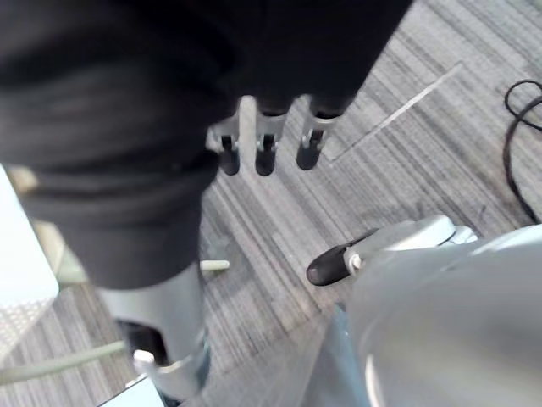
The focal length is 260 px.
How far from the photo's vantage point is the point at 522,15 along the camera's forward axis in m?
0.458

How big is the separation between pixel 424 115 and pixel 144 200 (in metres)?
0.607

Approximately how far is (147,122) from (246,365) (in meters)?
0.648

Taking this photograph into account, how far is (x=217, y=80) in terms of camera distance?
4.9 centimetres

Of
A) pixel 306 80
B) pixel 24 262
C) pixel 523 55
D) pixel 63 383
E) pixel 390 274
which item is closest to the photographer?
pixel 306 80

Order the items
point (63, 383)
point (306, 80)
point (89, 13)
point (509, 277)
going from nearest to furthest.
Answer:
point (89, 13) → point (306, 80) → point (509, 277) → point (63, 383)

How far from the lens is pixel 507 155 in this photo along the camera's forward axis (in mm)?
458

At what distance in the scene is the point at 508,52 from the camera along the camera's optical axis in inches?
18.28

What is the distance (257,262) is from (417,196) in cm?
37.5

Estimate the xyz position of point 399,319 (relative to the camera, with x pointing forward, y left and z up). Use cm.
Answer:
(15.4, -8.2, -6.4)

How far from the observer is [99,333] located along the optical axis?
0.811m

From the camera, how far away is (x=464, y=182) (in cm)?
48.0

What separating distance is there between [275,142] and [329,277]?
1.437 feet

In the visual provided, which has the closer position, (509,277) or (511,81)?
(509,277)

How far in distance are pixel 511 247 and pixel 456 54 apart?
1.809ft

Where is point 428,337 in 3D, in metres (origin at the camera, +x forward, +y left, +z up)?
(0.124, -0.080, -0.061)

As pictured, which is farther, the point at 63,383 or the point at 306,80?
the point at 63,383

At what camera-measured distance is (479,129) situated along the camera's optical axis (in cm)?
47.5

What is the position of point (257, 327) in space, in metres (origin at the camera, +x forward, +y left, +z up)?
(0.612, 0.014, -0.275)

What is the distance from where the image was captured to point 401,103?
525mm

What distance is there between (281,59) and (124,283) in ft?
0.214

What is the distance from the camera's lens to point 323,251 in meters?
0.566

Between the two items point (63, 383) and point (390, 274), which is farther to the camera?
point (63, 383)
